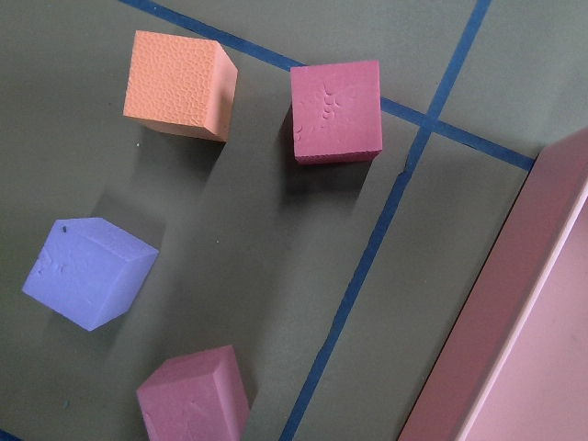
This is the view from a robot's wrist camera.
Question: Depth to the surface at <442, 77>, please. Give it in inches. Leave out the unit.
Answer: 13.2

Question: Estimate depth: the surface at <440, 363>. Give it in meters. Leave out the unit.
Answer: 0.332

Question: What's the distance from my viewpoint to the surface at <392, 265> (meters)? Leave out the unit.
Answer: 0.343

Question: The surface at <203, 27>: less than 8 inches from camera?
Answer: no

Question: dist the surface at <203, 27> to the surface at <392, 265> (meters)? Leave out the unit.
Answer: 0.249

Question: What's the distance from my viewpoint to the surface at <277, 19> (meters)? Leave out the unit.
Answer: 0.344

